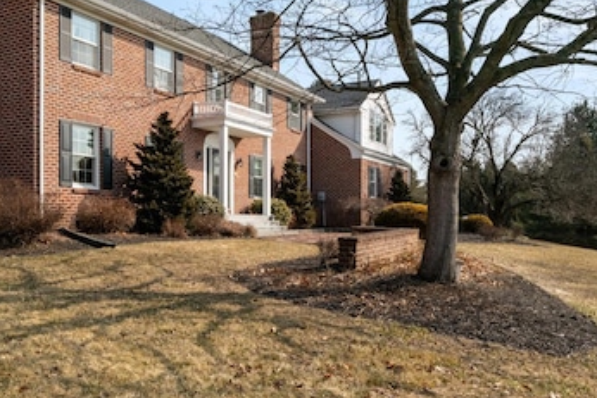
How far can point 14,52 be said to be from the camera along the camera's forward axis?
13.1 m

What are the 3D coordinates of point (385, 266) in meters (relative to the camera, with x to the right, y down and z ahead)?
(1.29, 1.00, 9.81)

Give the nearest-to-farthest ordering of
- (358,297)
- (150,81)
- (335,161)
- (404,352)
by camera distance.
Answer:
(404,352), (358,297), (150,81), (335,161)

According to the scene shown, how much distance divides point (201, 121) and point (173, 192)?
4.04 m

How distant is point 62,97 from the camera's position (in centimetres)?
1342

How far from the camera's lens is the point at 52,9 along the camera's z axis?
13.1 m

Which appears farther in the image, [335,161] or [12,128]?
[335,161]

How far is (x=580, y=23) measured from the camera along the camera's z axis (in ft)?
26.4

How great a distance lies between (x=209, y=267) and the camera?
9731 mm

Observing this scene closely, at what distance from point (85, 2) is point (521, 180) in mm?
22876

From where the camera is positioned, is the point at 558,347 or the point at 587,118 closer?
the point at 558,347

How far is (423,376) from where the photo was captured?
552 cm

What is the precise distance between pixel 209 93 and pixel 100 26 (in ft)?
17.3

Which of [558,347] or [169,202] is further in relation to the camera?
[169,202]

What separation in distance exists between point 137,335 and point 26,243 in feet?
18.2

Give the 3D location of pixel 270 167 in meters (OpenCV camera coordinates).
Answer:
(-1.03, -1.10, 22.02)

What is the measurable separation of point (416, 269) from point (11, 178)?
841cm

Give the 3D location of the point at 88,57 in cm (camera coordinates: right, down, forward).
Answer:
(-493, -332, 1422)

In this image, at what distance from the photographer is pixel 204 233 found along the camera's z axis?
15.2 meters

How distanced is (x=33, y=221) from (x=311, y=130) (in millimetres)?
17834

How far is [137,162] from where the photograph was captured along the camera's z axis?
15.6 meters

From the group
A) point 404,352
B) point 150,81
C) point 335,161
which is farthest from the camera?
point 335,161

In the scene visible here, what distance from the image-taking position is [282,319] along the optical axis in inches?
272
